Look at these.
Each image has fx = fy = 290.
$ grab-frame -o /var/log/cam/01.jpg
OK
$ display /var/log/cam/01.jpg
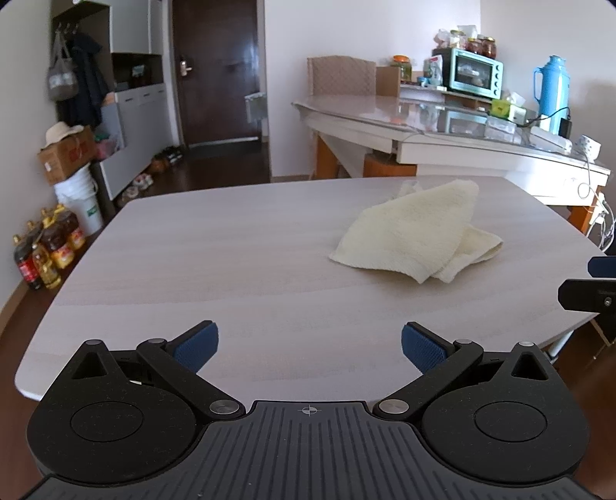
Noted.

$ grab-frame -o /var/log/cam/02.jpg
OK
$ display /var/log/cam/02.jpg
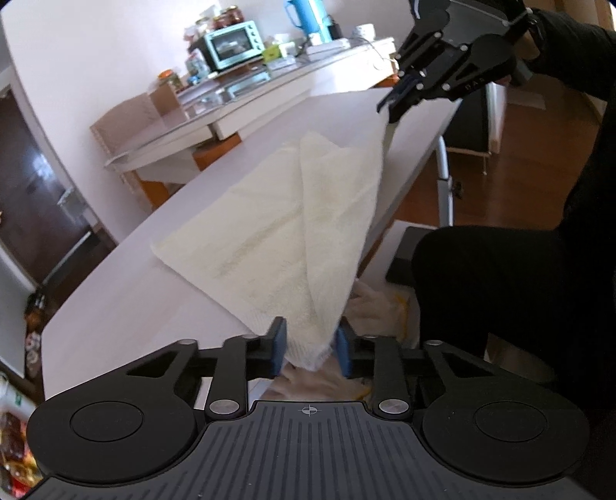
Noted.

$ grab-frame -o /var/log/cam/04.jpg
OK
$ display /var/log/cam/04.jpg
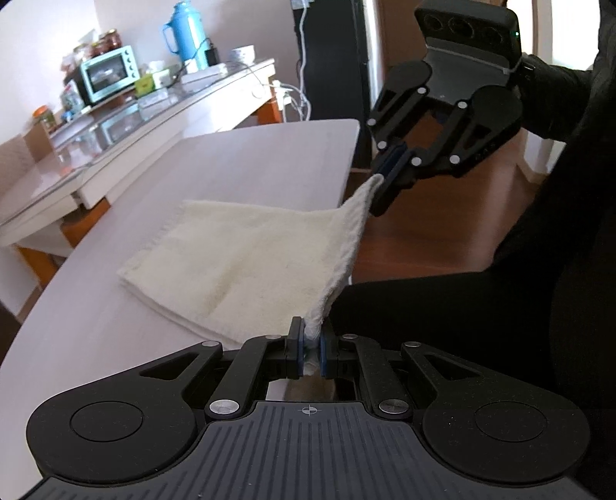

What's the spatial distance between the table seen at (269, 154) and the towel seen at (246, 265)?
About 0.24m apart.

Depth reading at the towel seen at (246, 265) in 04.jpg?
0.26m.

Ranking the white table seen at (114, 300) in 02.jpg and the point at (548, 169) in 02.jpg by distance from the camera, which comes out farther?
the point at (548, 169) in 02.jpg

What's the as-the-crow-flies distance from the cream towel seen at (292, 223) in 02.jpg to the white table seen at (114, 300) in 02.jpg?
Around 0.24m.

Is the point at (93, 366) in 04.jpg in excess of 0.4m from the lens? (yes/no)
No

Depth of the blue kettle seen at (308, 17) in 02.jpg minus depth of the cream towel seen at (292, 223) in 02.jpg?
By about 0.66m.

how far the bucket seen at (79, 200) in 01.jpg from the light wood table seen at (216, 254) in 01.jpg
About 1.87m, straight-line.

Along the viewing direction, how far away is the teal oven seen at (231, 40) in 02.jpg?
Close to 1.61m.

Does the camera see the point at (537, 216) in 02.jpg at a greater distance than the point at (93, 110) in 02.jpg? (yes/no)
No

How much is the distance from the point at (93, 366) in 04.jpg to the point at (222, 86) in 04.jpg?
~0.75m

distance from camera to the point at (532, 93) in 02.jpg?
Roughly 1.62m from the viewpoint.

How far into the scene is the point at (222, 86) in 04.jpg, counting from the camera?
About 0.68m from the camera.

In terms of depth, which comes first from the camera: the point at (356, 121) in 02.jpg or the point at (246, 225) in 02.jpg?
The point at (246, 225) in 02.jpg is nearer.

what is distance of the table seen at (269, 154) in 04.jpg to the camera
That's 0.43m.

